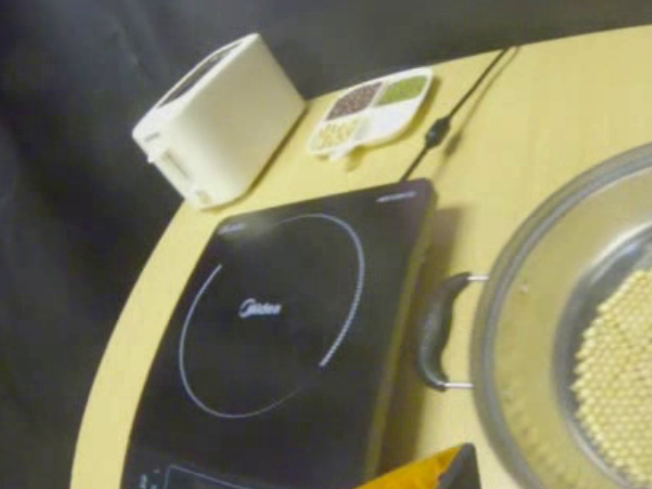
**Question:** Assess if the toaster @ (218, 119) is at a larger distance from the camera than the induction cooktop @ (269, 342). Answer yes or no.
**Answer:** yes

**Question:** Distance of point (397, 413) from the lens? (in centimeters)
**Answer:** around 35.7 centimeters

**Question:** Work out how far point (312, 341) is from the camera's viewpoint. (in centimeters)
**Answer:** around 37.5 centimeters

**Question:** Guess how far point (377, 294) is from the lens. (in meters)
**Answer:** around 0.367 meters

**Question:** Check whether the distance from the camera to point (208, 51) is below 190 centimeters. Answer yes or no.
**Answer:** yes

